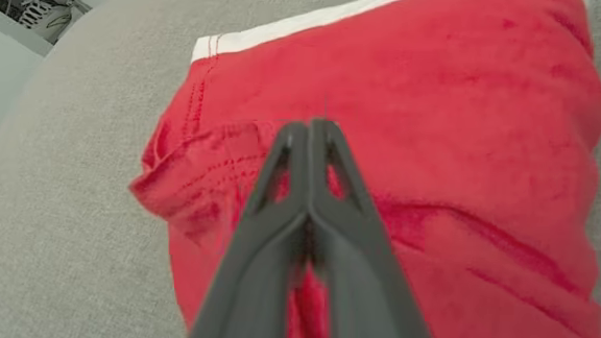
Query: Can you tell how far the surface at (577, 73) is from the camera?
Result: 14.8 cm.
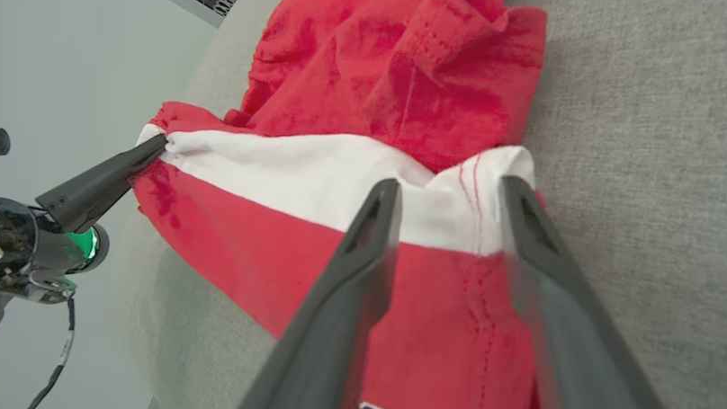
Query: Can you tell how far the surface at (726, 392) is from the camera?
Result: 9.0 cm.
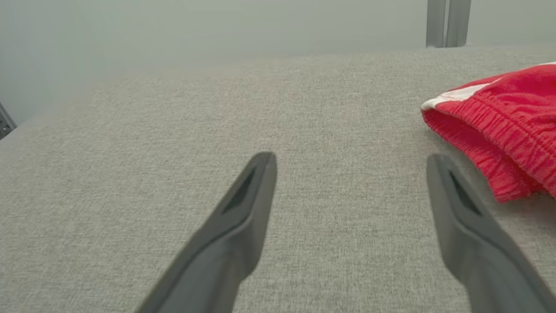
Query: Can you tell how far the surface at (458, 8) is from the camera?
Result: 63.2 cm.
